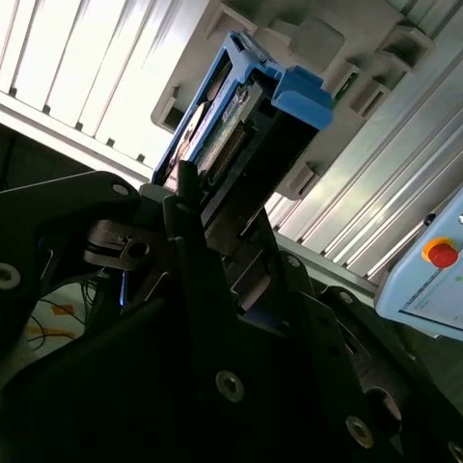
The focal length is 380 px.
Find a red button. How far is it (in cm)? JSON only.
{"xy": [443, 255], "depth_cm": 44.8}
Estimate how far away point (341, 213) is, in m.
0.490
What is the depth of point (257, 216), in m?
0.141
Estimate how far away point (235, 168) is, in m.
0.126
